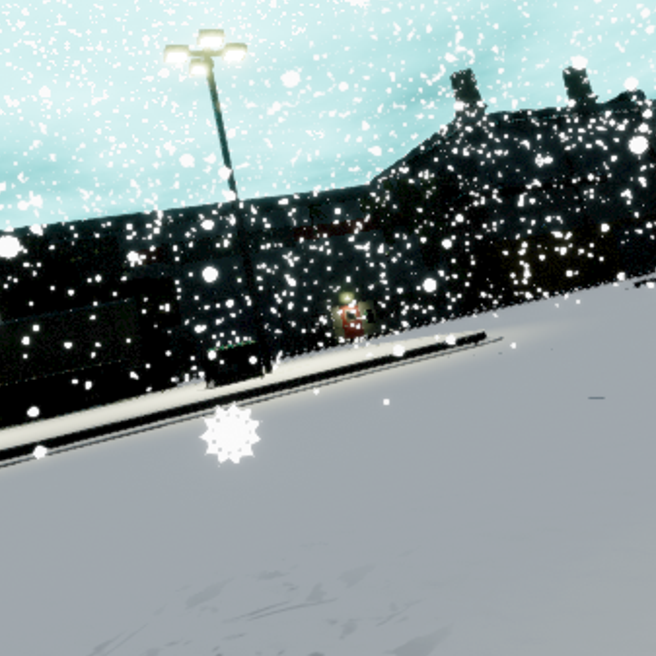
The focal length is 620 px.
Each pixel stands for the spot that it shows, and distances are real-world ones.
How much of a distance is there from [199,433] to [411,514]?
6624 millimetres

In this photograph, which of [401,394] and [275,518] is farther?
[401,394]

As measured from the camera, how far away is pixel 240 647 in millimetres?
2446

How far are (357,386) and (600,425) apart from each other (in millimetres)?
7115

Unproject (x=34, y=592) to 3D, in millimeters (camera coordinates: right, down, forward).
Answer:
(-1603, 1410, 3650)

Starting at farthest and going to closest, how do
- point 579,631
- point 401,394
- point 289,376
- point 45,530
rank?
point 289,376 > point 401,394 > point 45,530 > point 579,631

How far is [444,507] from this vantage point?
3480 mm

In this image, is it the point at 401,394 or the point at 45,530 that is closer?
the point at 45,530

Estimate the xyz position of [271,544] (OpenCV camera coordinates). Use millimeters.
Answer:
(-300, 1124, 3528)

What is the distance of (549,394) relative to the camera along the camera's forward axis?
6.24m

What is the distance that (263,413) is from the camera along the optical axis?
1032 centimetres

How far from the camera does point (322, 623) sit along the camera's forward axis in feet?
8.11

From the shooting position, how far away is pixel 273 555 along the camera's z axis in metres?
3.35

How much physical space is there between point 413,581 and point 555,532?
2.21ft

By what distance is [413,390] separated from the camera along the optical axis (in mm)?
9000

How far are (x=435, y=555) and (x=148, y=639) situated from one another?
3.99ft

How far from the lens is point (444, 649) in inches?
82.0

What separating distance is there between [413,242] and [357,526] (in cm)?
4467

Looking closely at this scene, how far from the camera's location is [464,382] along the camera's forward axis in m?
8.61

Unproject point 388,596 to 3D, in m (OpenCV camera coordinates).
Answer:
(0.23, 1.01, 2.57)

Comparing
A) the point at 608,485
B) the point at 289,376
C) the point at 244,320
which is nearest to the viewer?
the point at 608,485

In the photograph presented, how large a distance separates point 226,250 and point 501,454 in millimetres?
39151

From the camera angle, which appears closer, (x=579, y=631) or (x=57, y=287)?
(x=579, y=631)
